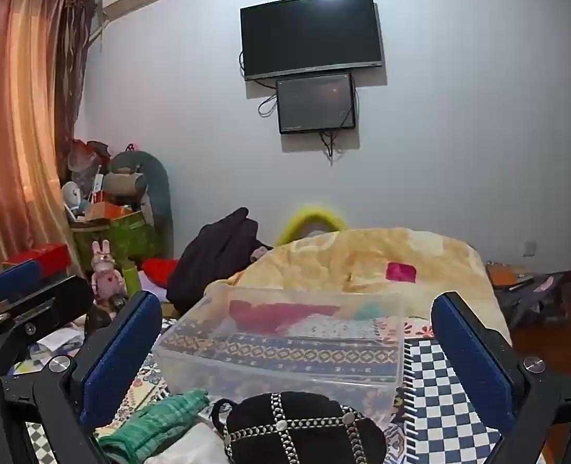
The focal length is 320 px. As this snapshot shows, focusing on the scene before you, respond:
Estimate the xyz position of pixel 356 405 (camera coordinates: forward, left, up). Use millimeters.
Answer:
(258, -63, -159)

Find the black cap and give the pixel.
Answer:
(304, 449)

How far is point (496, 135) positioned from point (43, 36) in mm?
2870

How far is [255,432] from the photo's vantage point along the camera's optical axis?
20.4cm

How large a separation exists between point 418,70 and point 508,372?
67.60 inches

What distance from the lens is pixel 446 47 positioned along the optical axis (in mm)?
1330

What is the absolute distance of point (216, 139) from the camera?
1.786 meters

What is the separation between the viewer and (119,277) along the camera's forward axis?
115.3cm

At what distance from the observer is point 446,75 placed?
1.379m

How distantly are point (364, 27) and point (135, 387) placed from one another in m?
1.689

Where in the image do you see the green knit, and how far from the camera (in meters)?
[152, 423], 0.233 meters

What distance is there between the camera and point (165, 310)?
3.655 ft

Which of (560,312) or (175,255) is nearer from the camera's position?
(560,312)

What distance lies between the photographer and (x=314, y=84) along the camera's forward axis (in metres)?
1.497

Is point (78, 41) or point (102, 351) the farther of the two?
point (78, 41)

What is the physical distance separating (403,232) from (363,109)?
87.2cm

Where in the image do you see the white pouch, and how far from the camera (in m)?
[195,455], 0.205 m

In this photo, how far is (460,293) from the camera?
0.732 m

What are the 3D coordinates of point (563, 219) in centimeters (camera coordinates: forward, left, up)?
(139.8, -166.6, 3.6)

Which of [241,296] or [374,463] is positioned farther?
[241,296]
